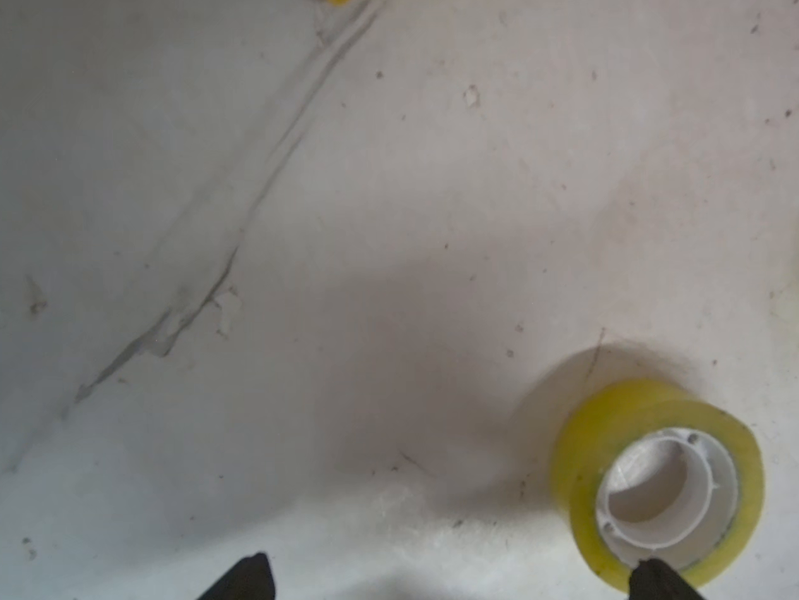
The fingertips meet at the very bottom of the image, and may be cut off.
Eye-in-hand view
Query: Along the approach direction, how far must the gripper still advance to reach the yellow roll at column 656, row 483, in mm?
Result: 28
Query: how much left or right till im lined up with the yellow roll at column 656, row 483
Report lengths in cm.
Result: 5.6 right
